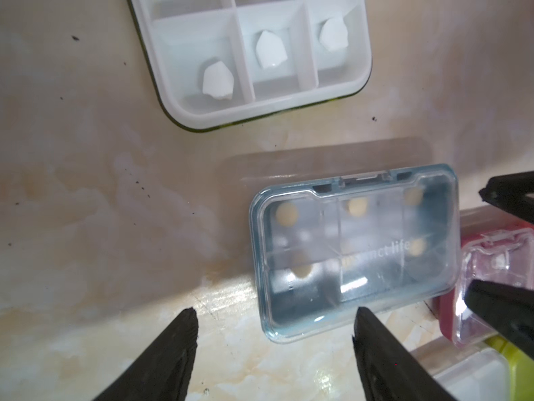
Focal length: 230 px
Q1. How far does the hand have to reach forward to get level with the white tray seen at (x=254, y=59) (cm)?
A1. Around 5.4 centimeters forward.

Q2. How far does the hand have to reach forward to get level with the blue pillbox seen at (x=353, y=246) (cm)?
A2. Around 3.5 centimeters forward.

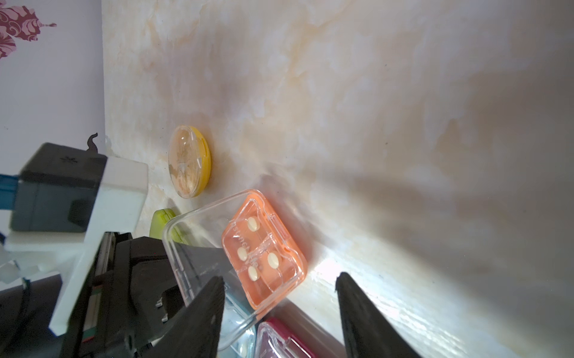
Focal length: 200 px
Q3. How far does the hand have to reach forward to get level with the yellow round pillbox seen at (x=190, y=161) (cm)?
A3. Around 13.7 centimeters forward.

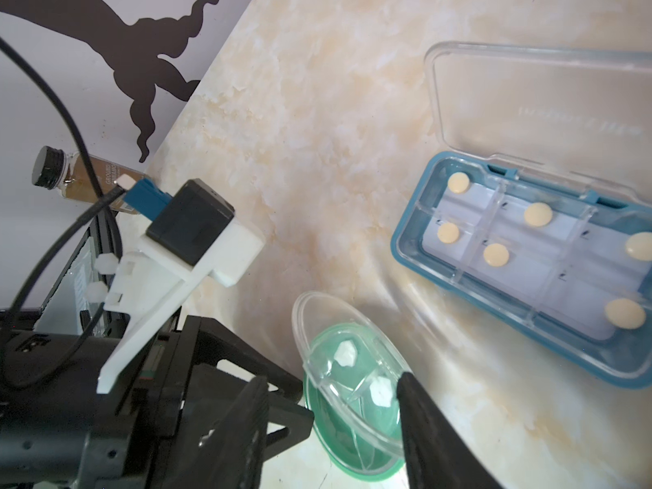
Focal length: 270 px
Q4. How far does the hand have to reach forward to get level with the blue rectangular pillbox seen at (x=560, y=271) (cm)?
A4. Around 4.7 centimeters forward.

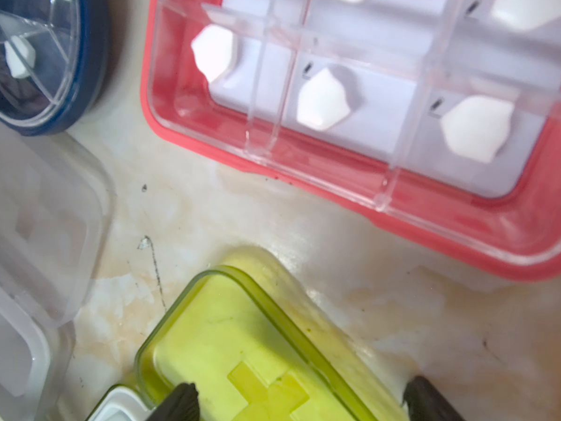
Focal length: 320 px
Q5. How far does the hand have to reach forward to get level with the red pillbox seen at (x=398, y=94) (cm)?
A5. Around 2.4 centimeters forward.

